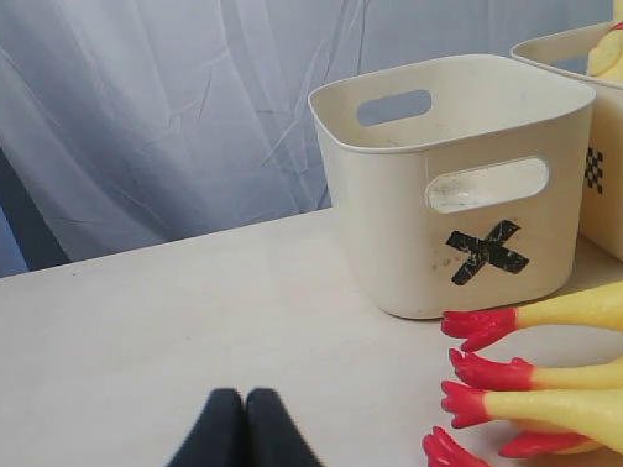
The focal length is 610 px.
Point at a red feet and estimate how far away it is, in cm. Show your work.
Position in the image: (481, 328)
Opposite edges: (478, 311), (480, 348)
Span in pixels = √((480 - 478)² + (348 - 311)²) = 37 px
Physical span ≈ 2.1 cm
Depth = focal length × physical span / span in pixels = 610 × 2.1 / 37 = 34.6 cm
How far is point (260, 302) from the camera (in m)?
0.547
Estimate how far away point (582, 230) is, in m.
0.512
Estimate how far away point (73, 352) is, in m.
0.535
